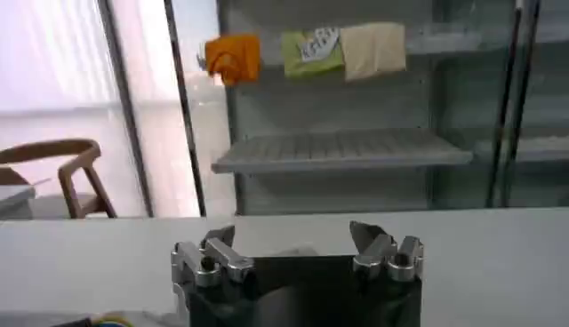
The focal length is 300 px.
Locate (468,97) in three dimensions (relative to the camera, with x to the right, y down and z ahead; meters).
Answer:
(0.653, -0.259, 1.053)

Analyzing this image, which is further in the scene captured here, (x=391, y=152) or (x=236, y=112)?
(x=236, y=112)

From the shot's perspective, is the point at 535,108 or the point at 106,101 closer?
the point at 535,108

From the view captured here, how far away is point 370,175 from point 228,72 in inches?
31.06

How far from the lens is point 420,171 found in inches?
52.33

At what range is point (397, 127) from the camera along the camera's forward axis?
133.7 centimetres

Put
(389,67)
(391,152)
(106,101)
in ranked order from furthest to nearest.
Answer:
(106,101), (391,152), (389,67)

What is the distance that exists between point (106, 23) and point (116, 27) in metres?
0.058

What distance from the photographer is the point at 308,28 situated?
1.280m

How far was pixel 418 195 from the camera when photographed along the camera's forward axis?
137.4 cm

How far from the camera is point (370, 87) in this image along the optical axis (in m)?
1.296

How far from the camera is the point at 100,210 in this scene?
1532 mm

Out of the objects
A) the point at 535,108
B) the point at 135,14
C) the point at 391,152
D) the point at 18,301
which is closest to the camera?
the point at 18,301

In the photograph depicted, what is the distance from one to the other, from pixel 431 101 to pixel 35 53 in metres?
2.172

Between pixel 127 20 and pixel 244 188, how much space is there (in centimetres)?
110.6

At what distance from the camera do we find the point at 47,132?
185.1 centimetres

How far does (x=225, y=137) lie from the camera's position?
142.5cm

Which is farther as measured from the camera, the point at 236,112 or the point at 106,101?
the point at 106,101

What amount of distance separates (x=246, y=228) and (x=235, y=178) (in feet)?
3.205

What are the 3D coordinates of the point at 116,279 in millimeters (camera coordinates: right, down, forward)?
(-223, 143, 378)

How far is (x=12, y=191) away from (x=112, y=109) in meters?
1.124

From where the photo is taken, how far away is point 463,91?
1.088 metres

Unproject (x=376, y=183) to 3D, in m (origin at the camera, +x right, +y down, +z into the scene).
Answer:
(0.415, 0.067, 1.381)
